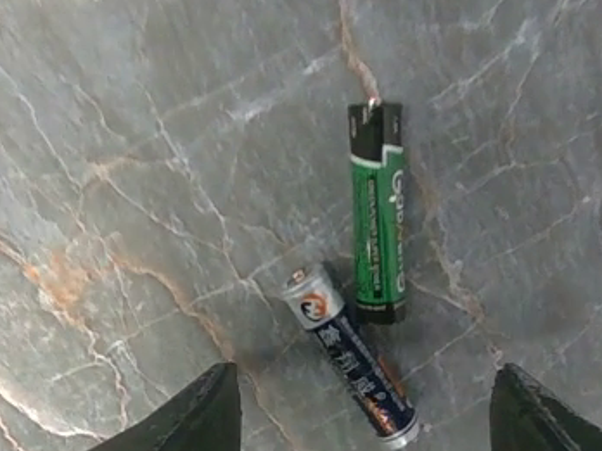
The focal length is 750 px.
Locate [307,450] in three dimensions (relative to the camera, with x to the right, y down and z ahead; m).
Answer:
(0.002, 0.049, 0.160)

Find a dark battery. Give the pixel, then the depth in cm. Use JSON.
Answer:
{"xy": [355, 356], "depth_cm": 14.6}

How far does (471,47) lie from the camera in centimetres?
14.4

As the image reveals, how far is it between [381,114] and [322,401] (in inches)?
2.44

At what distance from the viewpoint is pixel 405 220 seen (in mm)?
150

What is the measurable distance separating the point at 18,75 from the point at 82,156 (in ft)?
0.058

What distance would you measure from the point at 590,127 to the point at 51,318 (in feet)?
0.374

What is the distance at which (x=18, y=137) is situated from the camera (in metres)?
0.145

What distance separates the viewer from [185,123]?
145 millimetres

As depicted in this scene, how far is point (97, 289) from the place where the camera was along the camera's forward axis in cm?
15.1

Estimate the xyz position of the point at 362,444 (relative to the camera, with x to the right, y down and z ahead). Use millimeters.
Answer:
(14, 48, 160)

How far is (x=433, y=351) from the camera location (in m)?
0.156

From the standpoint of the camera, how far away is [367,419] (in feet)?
0.520

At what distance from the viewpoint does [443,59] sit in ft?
0.472

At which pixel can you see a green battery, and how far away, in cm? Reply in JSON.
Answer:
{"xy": [377, 213], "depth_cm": 14.0}

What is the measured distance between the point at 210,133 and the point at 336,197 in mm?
27
